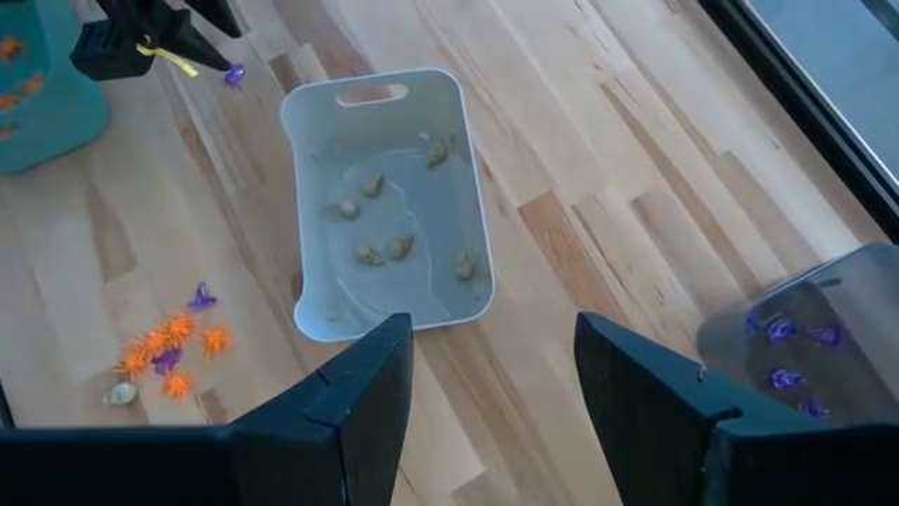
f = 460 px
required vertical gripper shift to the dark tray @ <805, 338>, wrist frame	5.7 inches down.
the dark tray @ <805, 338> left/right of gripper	Right.
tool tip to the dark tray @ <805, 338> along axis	9.3 inches.
